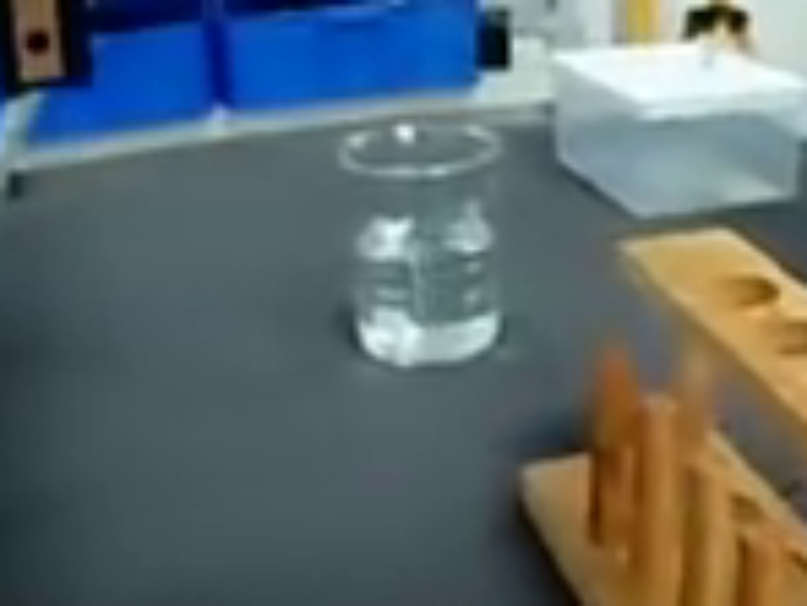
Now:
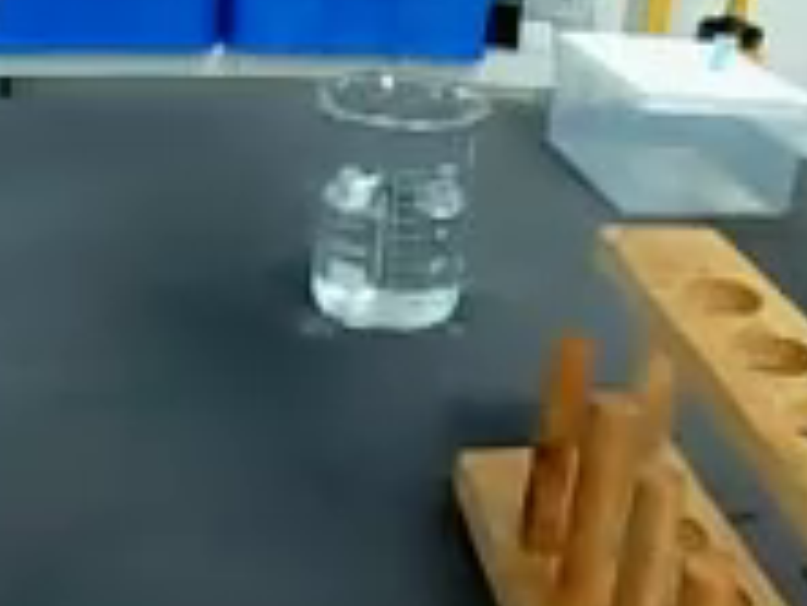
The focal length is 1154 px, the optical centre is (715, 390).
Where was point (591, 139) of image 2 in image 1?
[598, 151]
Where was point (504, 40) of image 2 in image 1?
[497, 61]
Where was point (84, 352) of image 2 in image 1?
[155, 427]
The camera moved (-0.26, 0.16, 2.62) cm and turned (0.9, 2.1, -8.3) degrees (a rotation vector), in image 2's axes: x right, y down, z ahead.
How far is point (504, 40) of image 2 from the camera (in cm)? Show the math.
Same point in image 1: (497, 61)
Lens distortion: too large to triangulate
Depth by eye ~ 188.4 cm
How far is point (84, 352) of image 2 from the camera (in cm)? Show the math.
Same point in image 1: (155, 427)
Lens distortion: too large to triangulate
Depth by eye ~ 36.2 cm
